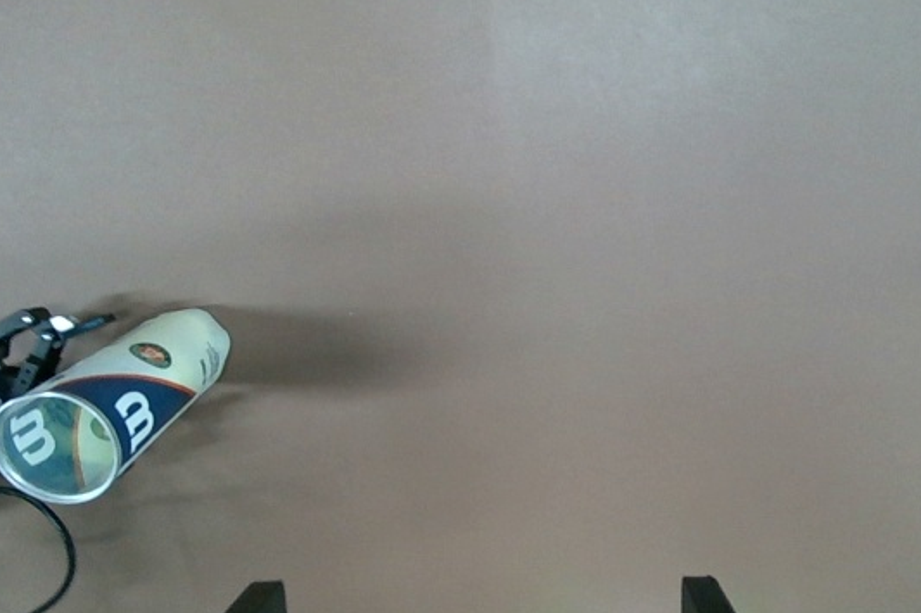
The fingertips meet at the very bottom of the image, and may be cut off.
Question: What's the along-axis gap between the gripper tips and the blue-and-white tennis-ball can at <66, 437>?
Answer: approx. 0.301 meters

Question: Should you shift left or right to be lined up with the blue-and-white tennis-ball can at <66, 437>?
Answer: left

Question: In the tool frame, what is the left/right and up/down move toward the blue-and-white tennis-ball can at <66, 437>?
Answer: left: 0.311 meters / down: 0.039 meters

